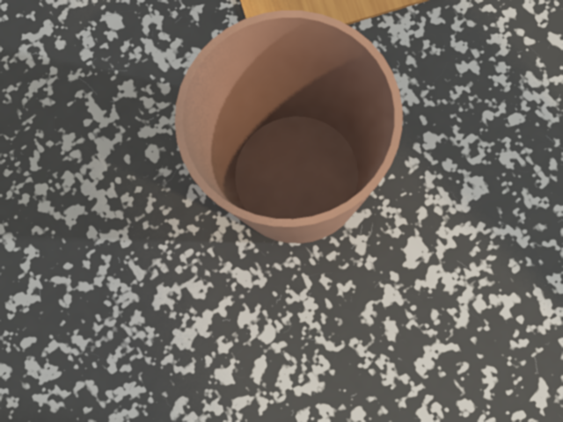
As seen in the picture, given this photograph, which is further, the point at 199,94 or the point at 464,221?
the point at 464,221

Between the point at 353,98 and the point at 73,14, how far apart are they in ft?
0.494

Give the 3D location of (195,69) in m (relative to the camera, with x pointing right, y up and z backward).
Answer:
(-0.033, 0.055, -0.480)

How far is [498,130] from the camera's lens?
1.833ft

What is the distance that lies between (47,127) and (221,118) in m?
0.096

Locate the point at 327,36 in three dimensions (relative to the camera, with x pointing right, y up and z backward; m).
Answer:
(0.018, 0.070, -0.490)

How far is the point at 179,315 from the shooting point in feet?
1.789

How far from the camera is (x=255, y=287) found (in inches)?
21.51

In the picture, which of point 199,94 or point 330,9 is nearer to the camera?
point 199,94

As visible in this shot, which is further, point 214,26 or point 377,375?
point 214,26

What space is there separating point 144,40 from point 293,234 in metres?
0.138

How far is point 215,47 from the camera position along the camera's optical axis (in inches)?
19.02

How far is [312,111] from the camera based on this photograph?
1.816 feet

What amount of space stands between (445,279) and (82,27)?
0.207 meters

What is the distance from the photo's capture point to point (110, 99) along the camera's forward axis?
1.875 ft

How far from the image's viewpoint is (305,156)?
1.824 ft

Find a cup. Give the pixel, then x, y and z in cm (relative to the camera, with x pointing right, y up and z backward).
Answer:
[288,122], at (0.3, 4.0, -56.0)

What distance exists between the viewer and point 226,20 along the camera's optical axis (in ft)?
1.898
